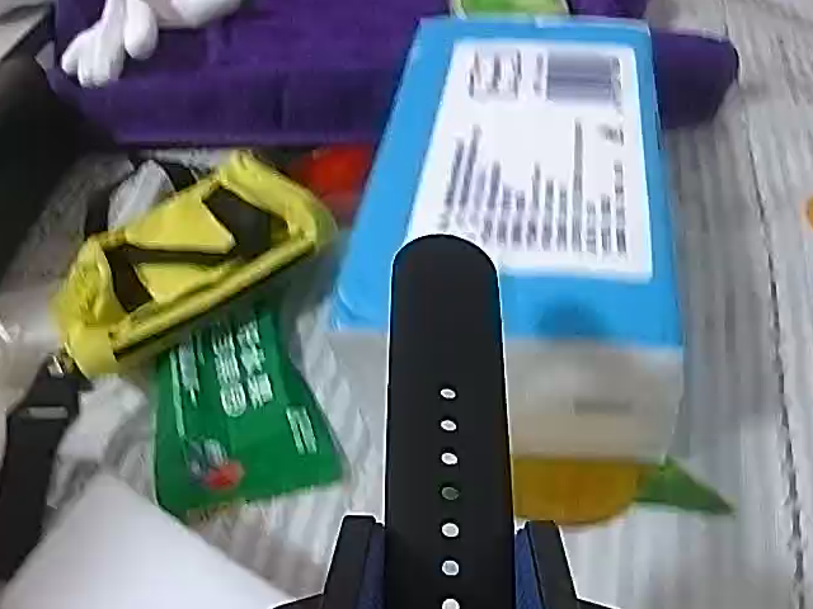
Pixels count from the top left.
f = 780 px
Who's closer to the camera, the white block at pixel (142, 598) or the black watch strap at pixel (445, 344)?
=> The black watch strap.
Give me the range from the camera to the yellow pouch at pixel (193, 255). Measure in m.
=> About 0.271 metres.
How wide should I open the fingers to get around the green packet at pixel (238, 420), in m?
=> About 0.054 metres.
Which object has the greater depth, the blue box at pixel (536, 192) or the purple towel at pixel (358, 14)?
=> The purple towel.
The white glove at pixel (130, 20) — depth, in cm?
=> About 37.0 centimetres.
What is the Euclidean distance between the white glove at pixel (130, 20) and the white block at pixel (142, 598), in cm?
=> About 32.2 centimetres.
